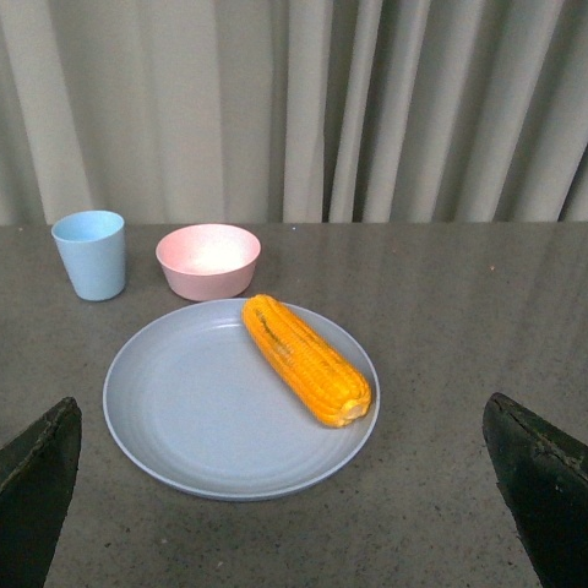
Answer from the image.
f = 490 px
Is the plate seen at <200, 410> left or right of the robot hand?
left

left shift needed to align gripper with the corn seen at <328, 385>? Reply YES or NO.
NO

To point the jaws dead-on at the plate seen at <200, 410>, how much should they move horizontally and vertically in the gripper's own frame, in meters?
left by 0.042 m, down by 0.215 m

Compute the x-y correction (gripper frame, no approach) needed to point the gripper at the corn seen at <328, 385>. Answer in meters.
right by 0.060 m, down by 0.176 m

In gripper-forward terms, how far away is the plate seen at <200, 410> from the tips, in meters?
0.230 m

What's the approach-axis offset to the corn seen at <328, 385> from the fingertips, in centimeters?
21.7 cm

